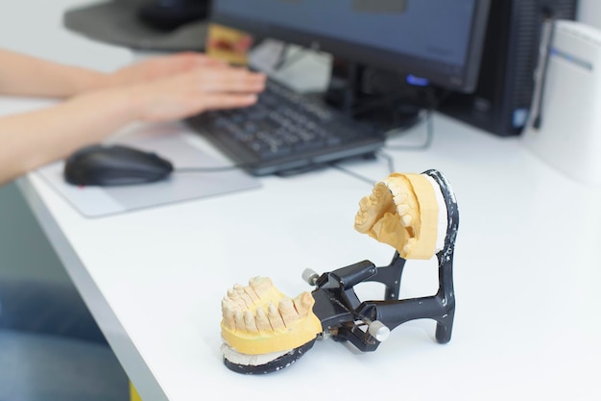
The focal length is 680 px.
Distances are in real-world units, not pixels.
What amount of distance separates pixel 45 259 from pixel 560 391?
1.08 meters

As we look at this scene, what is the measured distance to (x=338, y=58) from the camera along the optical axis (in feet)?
3.39

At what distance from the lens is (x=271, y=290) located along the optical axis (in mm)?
490

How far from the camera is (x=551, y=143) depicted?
0.88m

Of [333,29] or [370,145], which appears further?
[333,29]

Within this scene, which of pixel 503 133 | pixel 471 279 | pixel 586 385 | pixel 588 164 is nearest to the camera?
pixel 586 385

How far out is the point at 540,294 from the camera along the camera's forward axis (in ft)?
1.95

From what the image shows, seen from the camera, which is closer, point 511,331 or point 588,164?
point 511,331

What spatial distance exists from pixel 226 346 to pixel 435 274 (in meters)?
0.22

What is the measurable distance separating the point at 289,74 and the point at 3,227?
64 cm

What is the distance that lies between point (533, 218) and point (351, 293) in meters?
0.31

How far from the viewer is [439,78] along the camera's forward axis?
855 mm

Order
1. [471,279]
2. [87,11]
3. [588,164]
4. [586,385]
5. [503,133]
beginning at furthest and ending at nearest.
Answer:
[87,11] > [503,133] > [588,164] > [471,279] > [586,385]

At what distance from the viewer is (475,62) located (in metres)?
0.82

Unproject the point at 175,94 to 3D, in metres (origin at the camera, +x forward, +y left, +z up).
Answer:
(0.97, 0.18, 0.15)

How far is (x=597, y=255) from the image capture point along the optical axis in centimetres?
67

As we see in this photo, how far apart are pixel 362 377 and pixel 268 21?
2.62 feet

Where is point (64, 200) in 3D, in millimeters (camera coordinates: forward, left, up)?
(758, 261, 0)

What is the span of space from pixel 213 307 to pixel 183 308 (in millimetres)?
24

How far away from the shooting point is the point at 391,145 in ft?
3.11

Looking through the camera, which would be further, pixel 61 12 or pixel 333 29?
pixel 61 12

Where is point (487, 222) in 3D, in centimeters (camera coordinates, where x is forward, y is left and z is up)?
(73, -20, -2)

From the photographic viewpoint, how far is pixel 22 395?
0.72 meters
